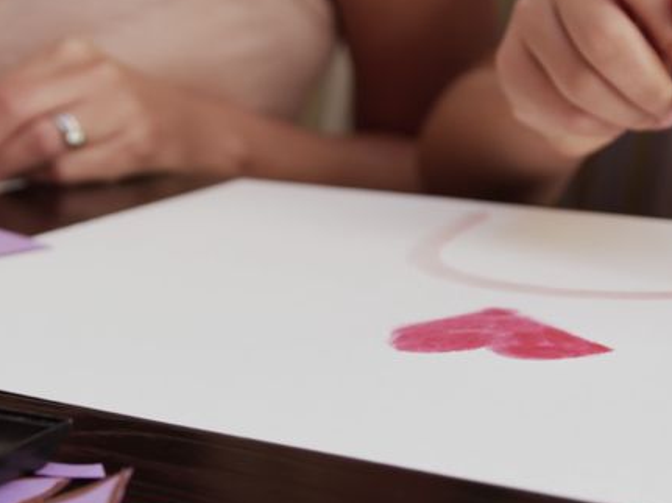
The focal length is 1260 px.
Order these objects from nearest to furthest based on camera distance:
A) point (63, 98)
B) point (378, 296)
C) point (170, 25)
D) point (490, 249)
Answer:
point (378, 296) < point (490, 249) < point (63, 98) < point (170, 25)

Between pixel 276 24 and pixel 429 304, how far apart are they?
0.55 m

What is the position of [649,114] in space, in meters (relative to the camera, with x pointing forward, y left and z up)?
(0.50, -0.12, 0.05)

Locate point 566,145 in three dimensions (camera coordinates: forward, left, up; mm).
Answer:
(567, -102, 47)

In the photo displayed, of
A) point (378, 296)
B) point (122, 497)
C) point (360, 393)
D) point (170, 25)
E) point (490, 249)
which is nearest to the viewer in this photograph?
point (122, 497)

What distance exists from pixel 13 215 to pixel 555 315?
275 mm

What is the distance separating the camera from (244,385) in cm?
33

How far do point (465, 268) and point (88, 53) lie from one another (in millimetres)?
333

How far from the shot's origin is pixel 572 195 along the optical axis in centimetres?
106

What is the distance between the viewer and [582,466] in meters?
0.28

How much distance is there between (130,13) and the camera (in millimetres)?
890

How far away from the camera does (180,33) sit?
0.90 meters

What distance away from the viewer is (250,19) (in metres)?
0.92

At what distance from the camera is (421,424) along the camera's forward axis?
0.30m

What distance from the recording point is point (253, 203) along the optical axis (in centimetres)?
59

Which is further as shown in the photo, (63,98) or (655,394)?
(63,98)

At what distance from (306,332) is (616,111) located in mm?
193

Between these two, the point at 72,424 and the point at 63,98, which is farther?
the point at 63,98

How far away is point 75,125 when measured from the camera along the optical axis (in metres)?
0.66

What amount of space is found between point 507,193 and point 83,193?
0.25 metres

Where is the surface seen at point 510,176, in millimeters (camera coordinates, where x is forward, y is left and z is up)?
(720, -99, 42)

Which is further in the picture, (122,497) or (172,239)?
(172,239)

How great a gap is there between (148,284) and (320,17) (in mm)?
546
